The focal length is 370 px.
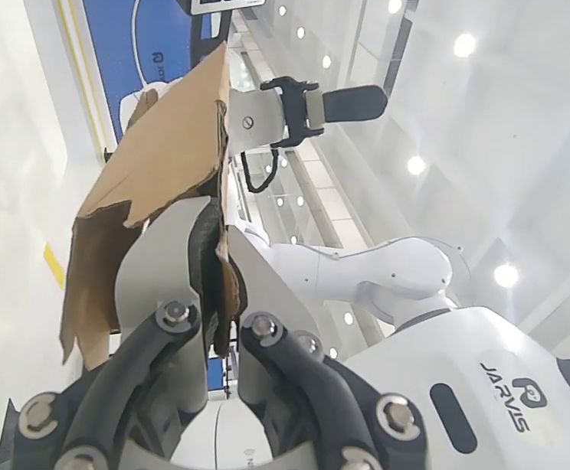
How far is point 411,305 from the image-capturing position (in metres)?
0.59

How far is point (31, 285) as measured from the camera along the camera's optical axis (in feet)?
1.30

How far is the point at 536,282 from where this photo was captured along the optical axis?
441.5 centimetres

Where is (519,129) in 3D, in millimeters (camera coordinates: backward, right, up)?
(-4269, 2502, 1132)

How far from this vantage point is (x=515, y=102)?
13.915 ft

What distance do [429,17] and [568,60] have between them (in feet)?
6.15

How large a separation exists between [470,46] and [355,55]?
2061 mm

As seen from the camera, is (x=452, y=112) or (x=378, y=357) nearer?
(x=378, y=357)

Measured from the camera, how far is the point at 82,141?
8.329 feet

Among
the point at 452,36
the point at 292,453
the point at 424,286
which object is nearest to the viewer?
the point at 292,453

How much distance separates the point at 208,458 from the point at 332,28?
722.3 centimetres

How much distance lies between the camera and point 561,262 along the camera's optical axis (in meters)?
4.17

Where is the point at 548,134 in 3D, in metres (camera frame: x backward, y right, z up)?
(-4.017, 2.647, 1.015)

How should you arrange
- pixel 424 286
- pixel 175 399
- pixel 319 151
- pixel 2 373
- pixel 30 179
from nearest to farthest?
pixel 175 399
pixel 2 373
pixel 30 179
pixel 424 286
pixel 319 151

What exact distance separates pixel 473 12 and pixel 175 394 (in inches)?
216.16

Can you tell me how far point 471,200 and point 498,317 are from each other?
190.12 inches

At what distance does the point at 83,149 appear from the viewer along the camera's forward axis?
255.8cm

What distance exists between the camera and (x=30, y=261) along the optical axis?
1.296 feet

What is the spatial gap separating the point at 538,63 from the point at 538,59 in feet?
0.12

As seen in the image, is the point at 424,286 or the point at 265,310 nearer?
the point at 265,310

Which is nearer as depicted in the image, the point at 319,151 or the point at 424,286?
the point at 424,286

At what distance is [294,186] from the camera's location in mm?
6952

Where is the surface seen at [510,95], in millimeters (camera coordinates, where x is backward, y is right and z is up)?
(-4278, 2433, 1514)
